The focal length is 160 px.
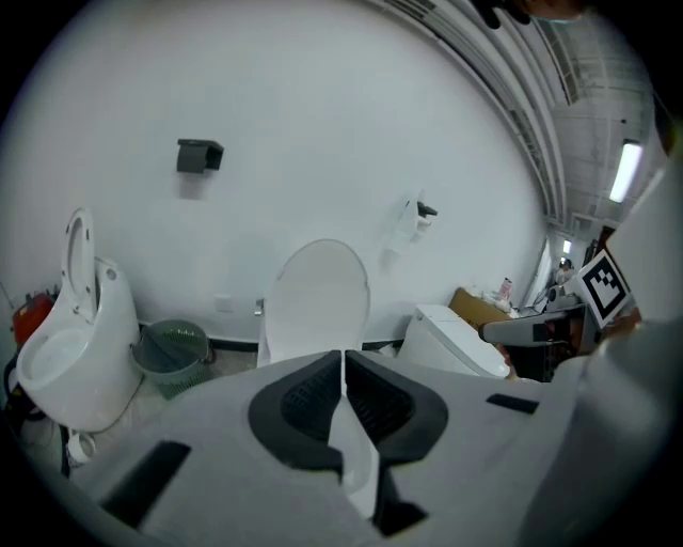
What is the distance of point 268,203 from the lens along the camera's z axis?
0.66 meters

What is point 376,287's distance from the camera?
1.02 meters

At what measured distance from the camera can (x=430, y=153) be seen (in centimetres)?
79.0

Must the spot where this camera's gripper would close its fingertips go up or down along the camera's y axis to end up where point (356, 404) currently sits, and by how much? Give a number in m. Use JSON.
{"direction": "down", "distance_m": 0.031}

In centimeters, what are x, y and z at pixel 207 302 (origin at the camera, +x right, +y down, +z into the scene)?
(-72.9, 17.1, 71.9)

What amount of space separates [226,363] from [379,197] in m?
1.30

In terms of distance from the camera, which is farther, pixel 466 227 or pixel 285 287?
pixel 466 227

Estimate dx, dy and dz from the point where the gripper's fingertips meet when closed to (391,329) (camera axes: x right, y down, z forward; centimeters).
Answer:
(39.3, 41.8, 112.4)

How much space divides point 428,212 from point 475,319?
1036 mm

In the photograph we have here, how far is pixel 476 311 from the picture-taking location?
1.12 metres

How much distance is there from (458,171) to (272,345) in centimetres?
149.3

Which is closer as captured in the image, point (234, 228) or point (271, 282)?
point (234, 228)

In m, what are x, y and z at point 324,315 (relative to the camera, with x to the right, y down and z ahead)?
(-0.058, 0.154, 0.546)

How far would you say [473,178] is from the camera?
37.71 inches

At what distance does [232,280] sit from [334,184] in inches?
27.53

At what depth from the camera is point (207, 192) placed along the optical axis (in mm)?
552

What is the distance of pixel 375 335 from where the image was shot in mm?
1204

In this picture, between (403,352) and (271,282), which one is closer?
(271,282)

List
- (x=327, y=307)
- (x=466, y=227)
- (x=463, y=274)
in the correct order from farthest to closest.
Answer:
(x=463, y=274) → (x=466, y=227) → (x=327, y=307)

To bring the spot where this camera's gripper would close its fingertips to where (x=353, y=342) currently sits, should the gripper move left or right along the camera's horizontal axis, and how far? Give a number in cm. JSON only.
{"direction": "right", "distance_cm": 3.9}

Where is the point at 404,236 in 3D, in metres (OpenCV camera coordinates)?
(0.346, -0.191, 0.835)

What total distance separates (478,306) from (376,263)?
1029 mm

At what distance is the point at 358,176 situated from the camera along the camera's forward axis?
73.5 cm

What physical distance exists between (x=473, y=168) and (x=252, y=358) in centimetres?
209.8

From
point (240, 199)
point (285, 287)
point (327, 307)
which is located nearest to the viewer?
point (285, 287)

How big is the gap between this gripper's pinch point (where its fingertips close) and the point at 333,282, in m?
0.42

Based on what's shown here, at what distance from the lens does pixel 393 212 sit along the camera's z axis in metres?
0.86
